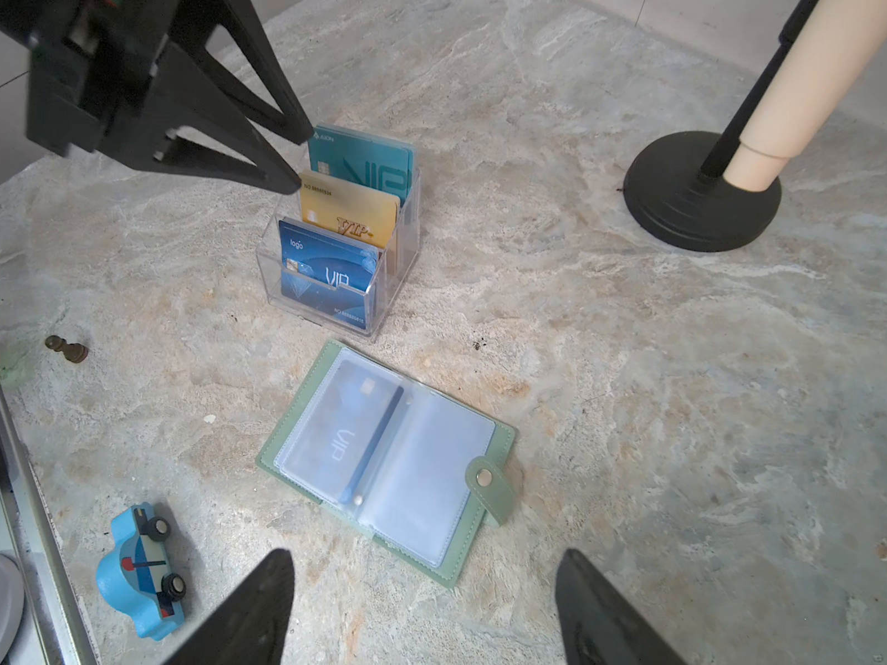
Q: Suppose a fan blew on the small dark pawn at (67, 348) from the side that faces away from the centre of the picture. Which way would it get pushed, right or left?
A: Right.
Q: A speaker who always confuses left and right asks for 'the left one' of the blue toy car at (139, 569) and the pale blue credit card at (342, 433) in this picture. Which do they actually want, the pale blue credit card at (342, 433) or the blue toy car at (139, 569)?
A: The pale blue credit card.
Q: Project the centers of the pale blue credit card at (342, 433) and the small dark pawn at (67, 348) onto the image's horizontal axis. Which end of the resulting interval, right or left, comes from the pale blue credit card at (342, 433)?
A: Right.
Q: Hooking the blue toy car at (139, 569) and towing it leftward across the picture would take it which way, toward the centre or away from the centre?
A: Away from the centre.
